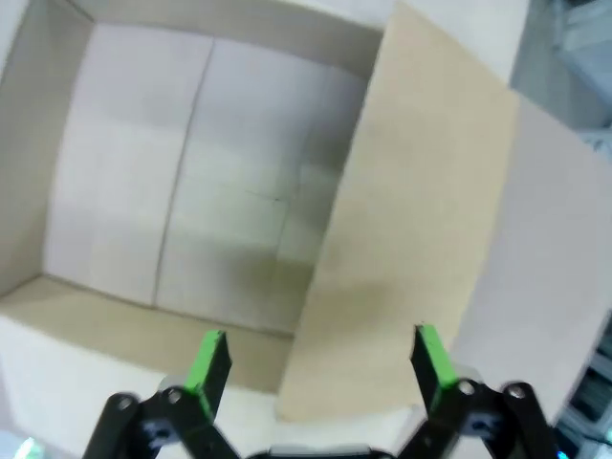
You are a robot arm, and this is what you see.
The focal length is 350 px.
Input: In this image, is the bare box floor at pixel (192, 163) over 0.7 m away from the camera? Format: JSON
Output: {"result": false}
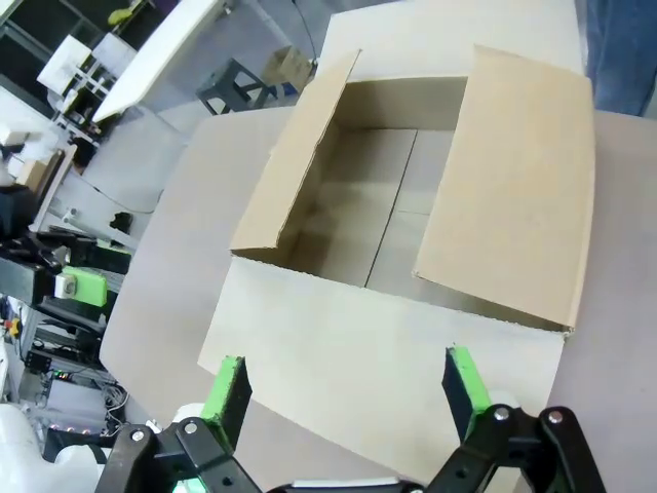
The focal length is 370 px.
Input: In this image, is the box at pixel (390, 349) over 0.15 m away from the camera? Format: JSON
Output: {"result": true}
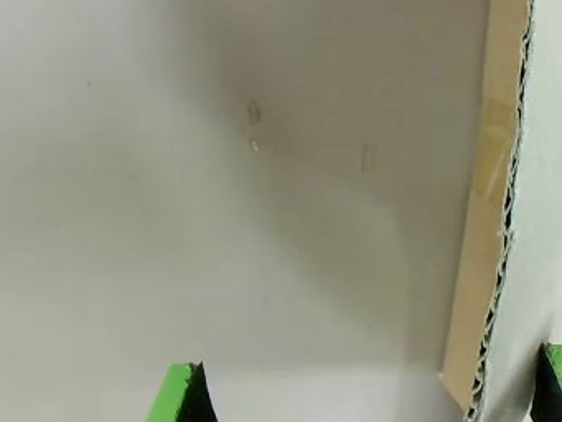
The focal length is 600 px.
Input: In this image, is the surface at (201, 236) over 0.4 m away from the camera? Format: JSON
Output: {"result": false}
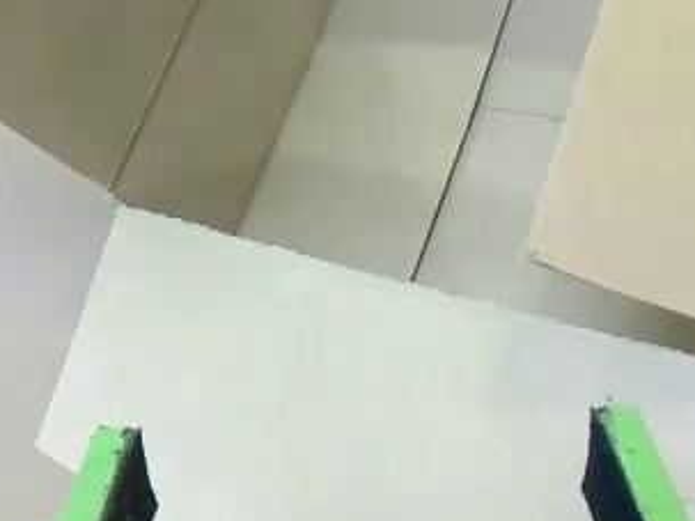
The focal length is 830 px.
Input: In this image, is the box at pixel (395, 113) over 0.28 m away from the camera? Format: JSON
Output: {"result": true}
